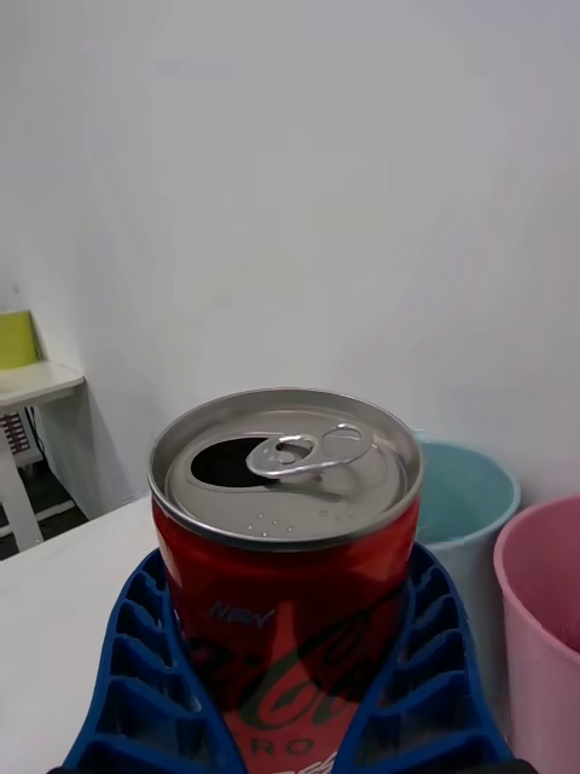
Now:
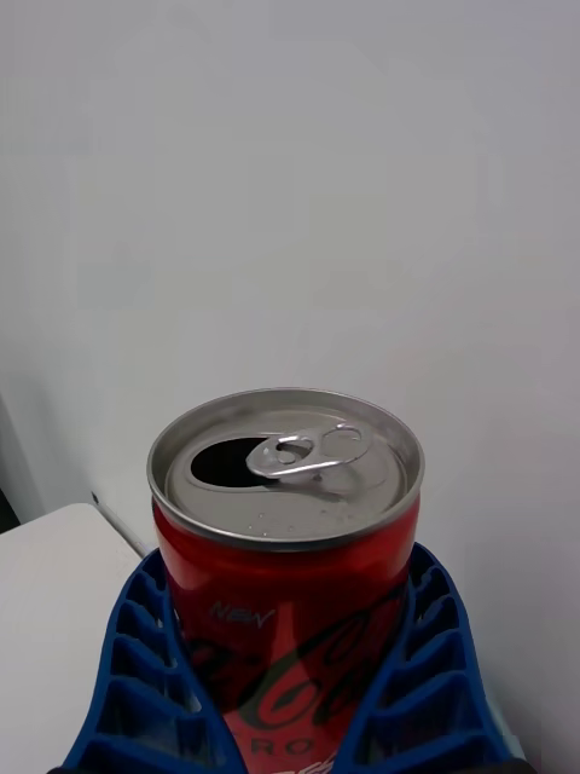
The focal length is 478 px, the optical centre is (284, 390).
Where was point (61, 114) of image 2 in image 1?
[188, 181]
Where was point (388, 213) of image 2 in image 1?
[408, 199]
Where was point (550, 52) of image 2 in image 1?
[470, 115]
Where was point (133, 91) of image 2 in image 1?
[247, 159]
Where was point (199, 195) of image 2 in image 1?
[294, 213]
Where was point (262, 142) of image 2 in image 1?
[335, 175]
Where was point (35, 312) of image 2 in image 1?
[149, 332]
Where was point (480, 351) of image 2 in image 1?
[462, 260]
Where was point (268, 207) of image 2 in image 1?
[340, 210]
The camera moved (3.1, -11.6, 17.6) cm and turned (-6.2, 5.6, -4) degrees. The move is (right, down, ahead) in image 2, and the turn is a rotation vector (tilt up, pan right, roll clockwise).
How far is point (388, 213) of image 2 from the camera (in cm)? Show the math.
In image 1: (408, 199)
Lens distortion: small
With the camera's turn undone = (408, 199) rotated by (6.2, -5.6, 4) degrees = (379, 149)
Parallax in y = 149 - 213 = -64 px
Pixels from centre = 149 - 390 = -241 px
Depth = (focal length * move down - pixels from centre * move ahead) / parallax = (478 * (-11.6) - (-241) * 17.6) / (-64) = (-5544.8 - (-4241.6)) / (-64) = -1303.2 / (-64) = 20.4 cm
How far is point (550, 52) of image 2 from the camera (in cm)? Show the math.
In image 1: (470, 115)
Lens distortion: too large to triangulate
Depth by eye ≈ 14.3 cm
